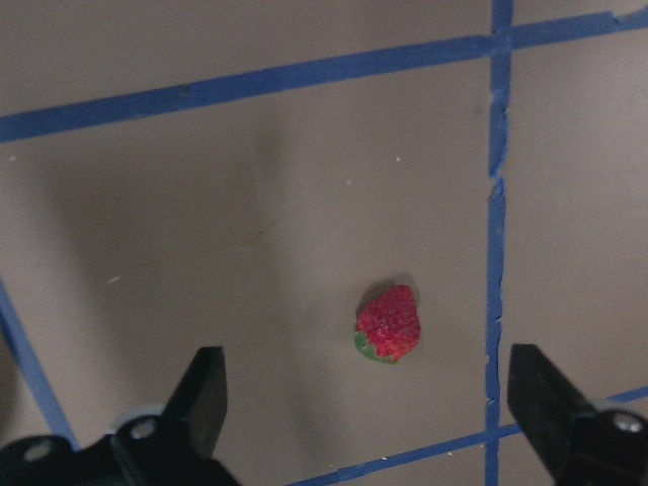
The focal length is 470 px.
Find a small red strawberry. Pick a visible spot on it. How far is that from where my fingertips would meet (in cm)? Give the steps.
Where the fingertips would meet: at (366, 356), depth ≈ 15.9 cm
Small red strawberry: at (388, 326), depth ≈ 22.7 cm
Ahead = object depth - fingertip depth = 22.7 - 15.9 = 6.8 cm
Right of the fingertips ≈ 1.6 cm
Down from the fingertips ≈ 0.2 cm
Straight-line distance = √(ahead² + right² + down²) = √(6.8² + 1.6² + 0.2²) = 7.0 cm
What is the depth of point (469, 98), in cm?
21.6
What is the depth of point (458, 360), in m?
0.277
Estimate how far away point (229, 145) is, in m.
0.204
